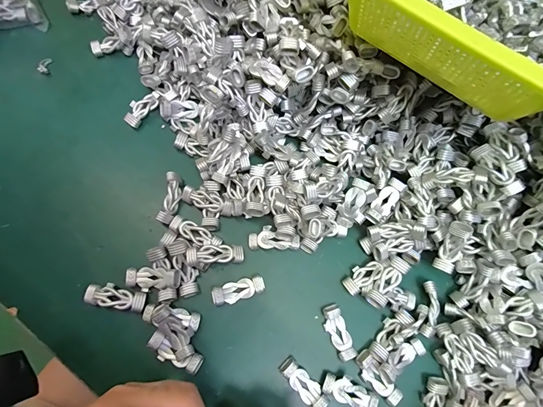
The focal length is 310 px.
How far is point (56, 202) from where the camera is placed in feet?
0.896

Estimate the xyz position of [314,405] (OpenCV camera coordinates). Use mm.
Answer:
(32, 150, 230)

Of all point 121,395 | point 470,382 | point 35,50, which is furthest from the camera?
point 35,50

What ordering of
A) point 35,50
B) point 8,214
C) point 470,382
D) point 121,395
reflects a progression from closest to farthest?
1. point 121,395
2. point 470,382
3. point 8,214
4. point 35,50

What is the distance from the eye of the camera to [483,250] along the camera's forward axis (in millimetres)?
249

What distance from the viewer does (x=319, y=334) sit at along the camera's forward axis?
25.2 cm

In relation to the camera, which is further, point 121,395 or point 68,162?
point 68,162

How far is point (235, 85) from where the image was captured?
25.6 cm

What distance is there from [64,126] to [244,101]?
6.80 inches

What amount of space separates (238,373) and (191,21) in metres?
0.290

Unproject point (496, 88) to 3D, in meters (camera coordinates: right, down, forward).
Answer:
(0.150, -0.077, 0.206)

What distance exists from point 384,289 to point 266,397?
0.125 m

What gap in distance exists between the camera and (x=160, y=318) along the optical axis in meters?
0.231

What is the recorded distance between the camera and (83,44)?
31.4 centimetres

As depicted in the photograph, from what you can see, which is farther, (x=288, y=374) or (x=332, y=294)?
(x=332, y=294)

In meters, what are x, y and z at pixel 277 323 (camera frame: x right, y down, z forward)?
(0.005, 0.099, 0.255)

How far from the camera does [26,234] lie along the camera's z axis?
10.35 inches

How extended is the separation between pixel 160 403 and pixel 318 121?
0.779ft

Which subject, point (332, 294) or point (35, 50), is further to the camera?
point (35, 50)

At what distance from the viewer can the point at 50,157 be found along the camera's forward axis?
0.283 meters

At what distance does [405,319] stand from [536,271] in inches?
3.99

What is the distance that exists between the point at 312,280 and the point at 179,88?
8.56 inches

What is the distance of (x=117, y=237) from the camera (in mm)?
265
